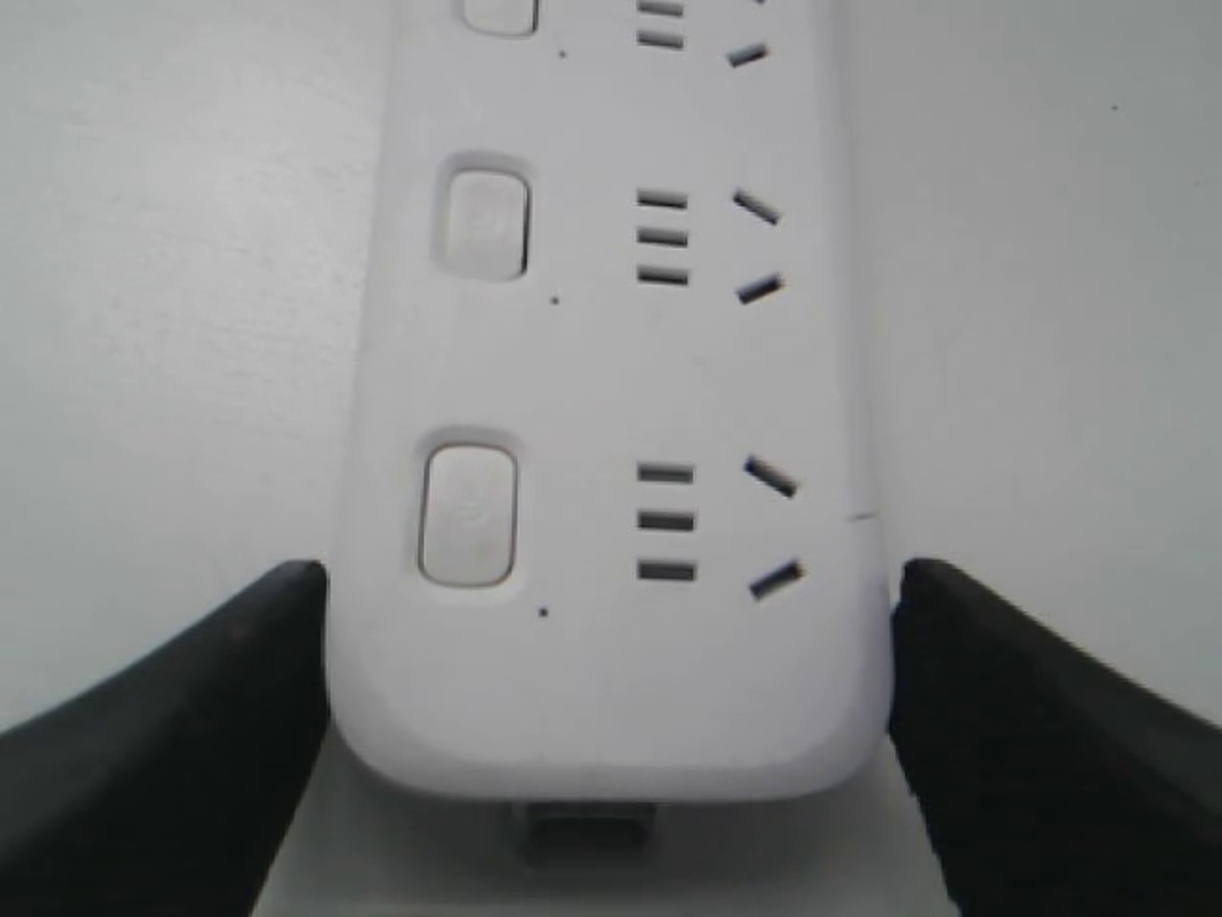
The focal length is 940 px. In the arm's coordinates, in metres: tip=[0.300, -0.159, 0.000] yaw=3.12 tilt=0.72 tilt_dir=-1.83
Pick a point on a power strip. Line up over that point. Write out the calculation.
Power strip: pixel (608, 564)
Where the gripper would land: (620, 666)
Error right in the picture ~ -0.003 m
Error up in the picture ~ 0.011 m
Picture right, in the arm's axes = (cos(yaw), sin(yaw)) = (cos(3.12), sin(3.12)) = (-1.000, 0.022)
Picture up, in the arm's axes = (-sin(yaw), cos(yaw)) = (-0.022, -1.000)
Move = error right * picture right + error up * picture up = -0.003 * (-1.000, 0.022) + 0.011 * (-0.022, -1.000) = (0.003, -0.011) m
Goal = tip + move = (0.300, -0.159) + (0.003, -0.011) = (0.303, -0.170) m
Distance to move = sqrt(0.003**2 + (-0.011)**2) = 0.011 m
Lined up already (within 0.02 m)? 0.011 < 0.02, so yes
